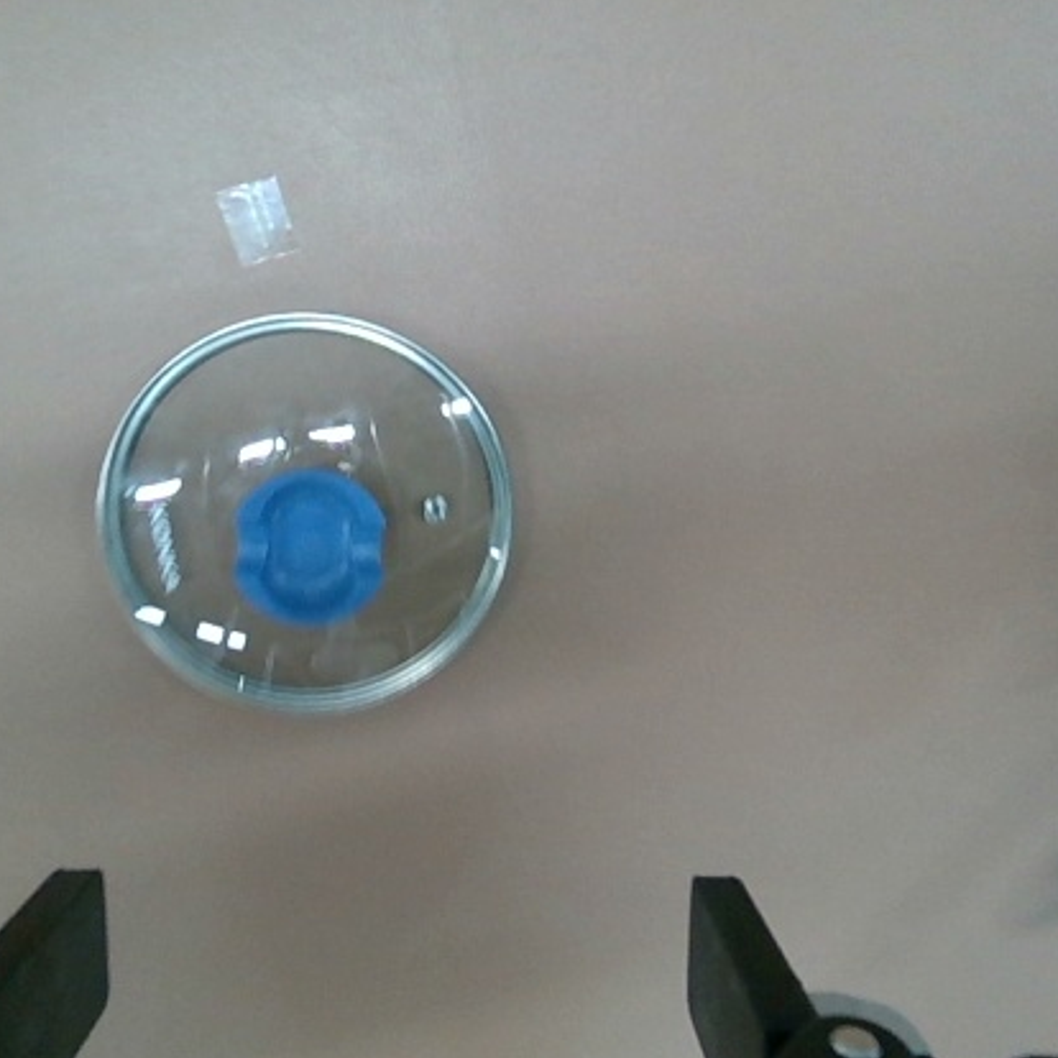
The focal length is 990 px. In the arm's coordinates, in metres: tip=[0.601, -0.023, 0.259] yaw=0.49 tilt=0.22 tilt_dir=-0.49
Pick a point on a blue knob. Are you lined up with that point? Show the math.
Blue knob: at (313, 527)
Spot straight below the gripper: (364, 526)
Gap right in the picture: about -0.019 m
Gap up in the picture: about 0.000 m
Picture right, in the arm's axes = (cos(yaw), sin(yaw)) = (cos(0.49), sin(0.49)) = (0.882, 0.471)
Picture up, in the arm's axes = (-sin(yaw), cos(yaw)) = (-0.471, 0.882)
Move = gap right * picture right + gap up * picture up = -0.019 * (0.882, 0.471) + 0.000 * (-0.471, 0.882) = (-0.017, -0.009) m
Goal = tip + move = (0.601, -0.023) + (-0.017, -0.009) = (0.584, -0.032) m
Distance to move = sqrt((-0.017)^2 + (-0.009)^2) = 0.019 m
Lined up (within 0.02 m)? 0.019 < 0.02, so yes
